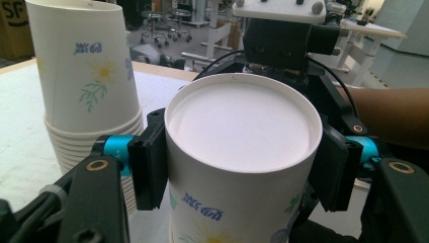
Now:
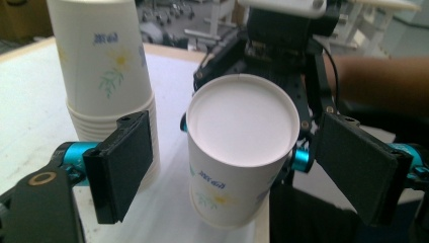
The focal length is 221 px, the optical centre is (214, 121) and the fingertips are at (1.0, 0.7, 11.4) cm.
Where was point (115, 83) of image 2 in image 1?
[98, 96]
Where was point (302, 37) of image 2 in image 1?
[302, 51]
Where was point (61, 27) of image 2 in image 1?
[40, 36]
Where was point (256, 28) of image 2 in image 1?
[253, 43]
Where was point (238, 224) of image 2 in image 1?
out of view
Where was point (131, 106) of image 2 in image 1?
[115, 122]
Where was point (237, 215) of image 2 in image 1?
out of view
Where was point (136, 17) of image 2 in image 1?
[123, 29]
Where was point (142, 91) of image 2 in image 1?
[127, 107]
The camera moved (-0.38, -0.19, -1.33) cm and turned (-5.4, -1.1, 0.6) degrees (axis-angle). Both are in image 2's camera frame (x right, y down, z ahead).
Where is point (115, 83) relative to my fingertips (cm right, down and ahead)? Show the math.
Same point in image 1: (98, 96)
Lens distortion: small
Corrected for the turn = (98, 96) rotated by (5.4, 1.1, -0.6) degrees = (101, 76)
Disparity in x = 101 − 115 = -14 px
Pixels from centre = 101 − 214 = -113 px
Depth = (focal length × move right − pixels from centre × move ahead) ÷ disparity = (221 × (-0.38) − (-113) × (-1.33)) ÷ (-14) = (-83.98 − 150.29) ÷ (-14) = -234.27 ÷ (-14) = 16.7 cm
Right of the camera = (x − centre x) × depth ÷ focal length = (115 − 214) × 16.7 ÷ 221 = -7.5 cm
Down from the camera = (y − centre y) × depth ÷ focal length = (83 − 121) × 16.7 ÷ 221 = -2.9 cm
From the fingertips = (right, down, depth) − fingertips = (-7.5, -2.9, 16.7) − (1.0, 0.7, 11.4) = (-8.5, -3.6, 5.3) cm
Would closing now pinch that exact spot? no
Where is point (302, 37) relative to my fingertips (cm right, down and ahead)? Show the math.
Same point in image 1: (302, 51)
Lens distortion: small
Corrected for the turn = (302, 51) rotated by (5.4, 1.1, -0.6) degrees = (309, 26)
Disparity in y = 26 − 37 = -11 px
Pixels from centre = 26 − 121 = -95 px
Depth = (focal length × move down − pixels from centre × move ahead) ÷ disparity = (221 × (-0.19) − (-95) × (-1.33)) ÷ (-11) = (-41.99 − 126.35) ÷ (-11) = -168.34 ÷ (-11) = 15.3 cm
Right of the camera = (x − centre x) × depth ÷ focal length = (302 − 214) × 15.3 ÷ 221 = 6.1 cm
Down from the camera = (y − centre y) × depth ÷ focal length = (37 − 121) × 15.3 ÷ 221 = -5.8 cm
From the fingertips = (right, down, depth) − fingertips = (6.1, -5.8, 15.3) − (1.0, 0.7, 11.4) = (5.1, -6.5, 3.9) cm
Would closing now pinch that exact spot? no
